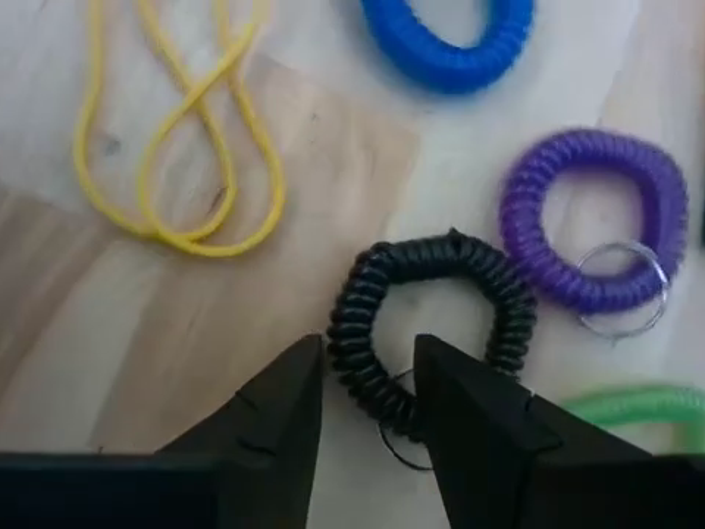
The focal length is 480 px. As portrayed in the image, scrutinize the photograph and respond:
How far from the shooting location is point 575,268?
4.71 inches

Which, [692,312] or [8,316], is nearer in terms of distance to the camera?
[8,316]

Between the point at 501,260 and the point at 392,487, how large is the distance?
60mm

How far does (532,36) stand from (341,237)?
72 millimetres

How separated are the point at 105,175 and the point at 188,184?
1.7 centimetres

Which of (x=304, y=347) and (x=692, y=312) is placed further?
(x=692, y=312)

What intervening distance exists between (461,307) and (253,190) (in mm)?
58

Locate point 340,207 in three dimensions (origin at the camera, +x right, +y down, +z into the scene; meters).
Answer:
(-0.003, -0.013, 0.109)

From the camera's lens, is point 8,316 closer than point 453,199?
Yes

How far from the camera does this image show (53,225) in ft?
0.30

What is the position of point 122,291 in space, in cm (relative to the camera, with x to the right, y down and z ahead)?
(-4.8, 0.6, 9.6)

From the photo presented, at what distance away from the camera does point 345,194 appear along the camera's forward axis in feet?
0.36

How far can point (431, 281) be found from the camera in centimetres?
11.7

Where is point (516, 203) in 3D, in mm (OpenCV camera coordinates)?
(40, -15, 118)

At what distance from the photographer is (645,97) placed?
0.441 ft

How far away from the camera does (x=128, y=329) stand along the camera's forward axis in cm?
9.7

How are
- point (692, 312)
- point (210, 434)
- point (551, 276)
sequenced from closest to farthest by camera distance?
1. point (210, 434)
2. point (551, 276)
3. point (692, 312)

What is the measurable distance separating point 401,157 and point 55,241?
7.7 cm

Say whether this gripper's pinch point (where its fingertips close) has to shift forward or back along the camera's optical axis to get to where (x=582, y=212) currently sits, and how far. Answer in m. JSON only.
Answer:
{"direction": "forward", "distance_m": 0.019}

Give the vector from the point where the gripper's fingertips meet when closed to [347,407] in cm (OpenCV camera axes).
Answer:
(-0.5, 1.3, 0.1)

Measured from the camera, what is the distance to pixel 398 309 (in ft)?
0.38

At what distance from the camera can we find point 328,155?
0.356 feet

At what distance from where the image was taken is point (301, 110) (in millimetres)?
106

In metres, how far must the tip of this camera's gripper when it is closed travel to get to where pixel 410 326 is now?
0.01

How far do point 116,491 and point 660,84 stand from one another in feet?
0.52

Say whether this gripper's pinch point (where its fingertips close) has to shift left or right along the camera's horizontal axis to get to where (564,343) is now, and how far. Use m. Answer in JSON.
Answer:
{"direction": "right", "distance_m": 0.052}

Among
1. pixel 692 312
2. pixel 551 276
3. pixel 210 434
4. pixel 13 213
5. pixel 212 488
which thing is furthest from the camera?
pixel 692 312
